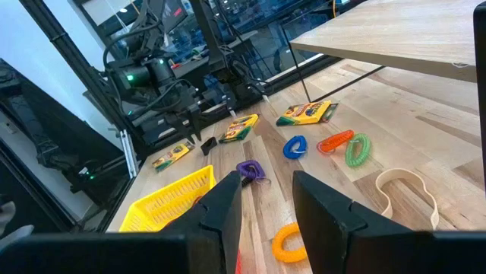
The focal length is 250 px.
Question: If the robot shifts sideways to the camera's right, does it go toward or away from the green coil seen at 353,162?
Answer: toward

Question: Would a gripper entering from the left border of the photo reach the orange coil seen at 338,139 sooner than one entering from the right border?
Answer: no

